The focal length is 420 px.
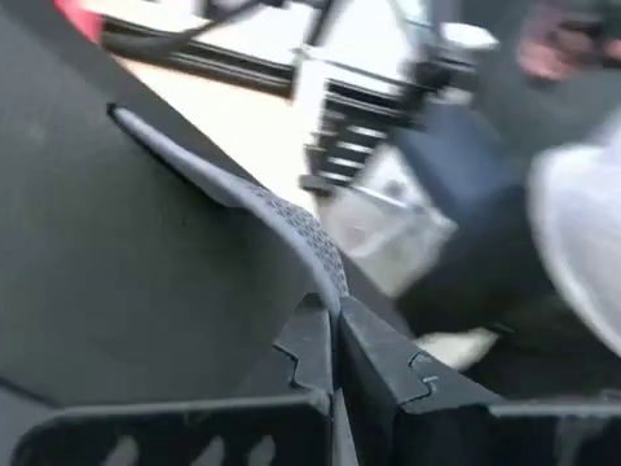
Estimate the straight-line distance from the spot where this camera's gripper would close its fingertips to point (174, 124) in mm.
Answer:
107

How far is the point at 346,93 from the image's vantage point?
0.805 metres

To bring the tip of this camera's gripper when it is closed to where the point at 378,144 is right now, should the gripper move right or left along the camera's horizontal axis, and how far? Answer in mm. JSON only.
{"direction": "right", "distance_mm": 132}

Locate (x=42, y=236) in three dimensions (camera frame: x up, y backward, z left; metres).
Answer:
(-0.001, -0.156, 0.103)

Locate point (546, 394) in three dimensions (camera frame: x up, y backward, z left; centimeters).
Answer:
(-26.7, -70.0, -39.1)

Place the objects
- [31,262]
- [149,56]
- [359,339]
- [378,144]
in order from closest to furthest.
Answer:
[359,339] → [31,262] → [149,56] → [378,144]

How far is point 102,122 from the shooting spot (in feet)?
0.537

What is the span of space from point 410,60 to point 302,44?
222mm

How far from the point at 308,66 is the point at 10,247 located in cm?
60.6

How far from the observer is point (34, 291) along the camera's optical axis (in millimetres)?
153

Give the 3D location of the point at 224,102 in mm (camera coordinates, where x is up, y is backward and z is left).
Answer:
(210, -674, 140)

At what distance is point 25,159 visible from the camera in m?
0.155

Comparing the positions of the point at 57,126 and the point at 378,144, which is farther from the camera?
the point at 378,144

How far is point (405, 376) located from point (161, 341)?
0.419ft

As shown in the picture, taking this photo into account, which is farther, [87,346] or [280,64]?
[280,64]

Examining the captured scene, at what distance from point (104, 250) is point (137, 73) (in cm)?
55.7

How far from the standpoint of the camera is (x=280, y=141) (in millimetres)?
673

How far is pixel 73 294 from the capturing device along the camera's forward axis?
158mm

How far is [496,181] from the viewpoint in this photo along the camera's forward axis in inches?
60.35

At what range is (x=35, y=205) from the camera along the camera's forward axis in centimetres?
15.5

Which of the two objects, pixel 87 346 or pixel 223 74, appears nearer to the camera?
pixel 87 346

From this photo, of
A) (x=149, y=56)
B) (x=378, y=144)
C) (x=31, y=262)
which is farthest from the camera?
(x=378, y=144)

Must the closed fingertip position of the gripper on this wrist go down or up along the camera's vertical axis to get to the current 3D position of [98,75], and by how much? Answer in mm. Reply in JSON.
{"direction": "up", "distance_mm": 83}

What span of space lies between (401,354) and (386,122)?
0.800 meters

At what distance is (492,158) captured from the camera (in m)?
1.617

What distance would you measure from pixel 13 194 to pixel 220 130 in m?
0.502

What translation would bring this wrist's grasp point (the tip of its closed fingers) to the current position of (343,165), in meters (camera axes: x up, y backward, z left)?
(0.164, -0.784, -0.063)
